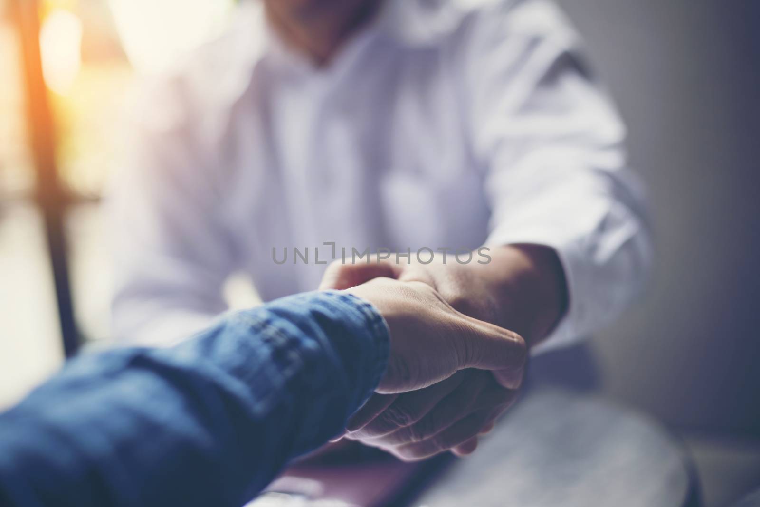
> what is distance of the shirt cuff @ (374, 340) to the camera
46.4 cm from the camera.
